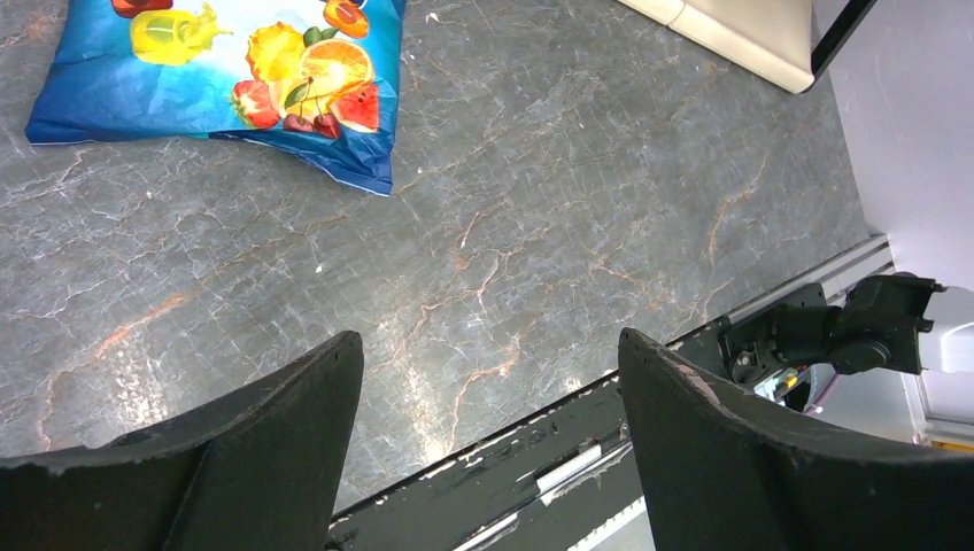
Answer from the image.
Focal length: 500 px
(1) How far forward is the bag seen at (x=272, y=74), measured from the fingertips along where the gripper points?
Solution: Still 19.7 centimetres.
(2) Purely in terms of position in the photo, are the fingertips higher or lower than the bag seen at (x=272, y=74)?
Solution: The fingertips are lower in the photo.
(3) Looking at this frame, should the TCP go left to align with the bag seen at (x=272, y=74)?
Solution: yes
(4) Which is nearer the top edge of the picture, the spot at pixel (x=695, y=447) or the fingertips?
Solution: The fingertips are closer to the top edge than the spot at pixel (x=695, y=447).
